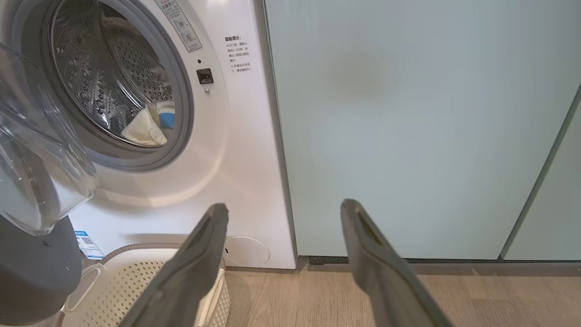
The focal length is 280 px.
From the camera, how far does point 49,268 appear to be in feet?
1.036

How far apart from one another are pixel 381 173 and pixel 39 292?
1.566 ft

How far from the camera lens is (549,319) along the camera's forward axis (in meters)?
0.520

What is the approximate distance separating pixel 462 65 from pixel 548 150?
20.7 centimetres

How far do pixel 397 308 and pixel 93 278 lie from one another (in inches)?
26.34

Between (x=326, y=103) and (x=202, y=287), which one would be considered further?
(x=326, y=103)

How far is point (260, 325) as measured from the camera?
56.2cm

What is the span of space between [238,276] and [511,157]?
0.604m

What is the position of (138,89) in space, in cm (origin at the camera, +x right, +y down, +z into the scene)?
(-41.0, -19.8, 74.0)

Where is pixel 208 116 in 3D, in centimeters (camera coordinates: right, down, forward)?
(-13.6, -7.7, 45.8)

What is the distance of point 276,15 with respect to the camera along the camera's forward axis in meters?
0.352

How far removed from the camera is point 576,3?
1.026 feet

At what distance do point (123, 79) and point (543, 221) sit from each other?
3.259ft

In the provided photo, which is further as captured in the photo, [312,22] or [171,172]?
[171,172]

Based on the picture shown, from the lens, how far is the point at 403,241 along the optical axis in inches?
21.61

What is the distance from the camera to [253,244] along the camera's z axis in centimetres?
60.3

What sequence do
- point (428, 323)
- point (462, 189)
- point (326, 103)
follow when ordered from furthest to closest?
1. point (462, 189)
2. point (326, 103)
3. point (428, 323)

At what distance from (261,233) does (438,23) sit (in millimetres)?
464

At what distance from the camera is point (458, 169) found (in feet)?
1.464

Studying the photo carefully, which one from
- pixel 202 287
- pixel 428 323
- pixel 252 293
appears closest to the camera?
pixel 428 323

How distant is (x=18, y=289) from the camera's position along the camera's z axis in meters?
0.254

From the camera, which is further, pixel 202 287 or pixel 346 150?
pixel 346 150

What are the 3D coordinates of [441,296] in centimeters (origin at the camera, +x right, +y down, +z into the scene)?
(32.3, 28.5, 58.3)
